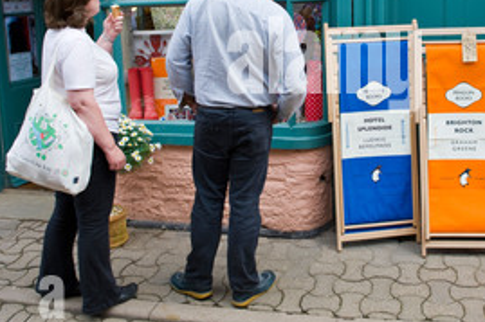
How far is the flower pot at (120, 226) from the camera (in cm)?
409.4
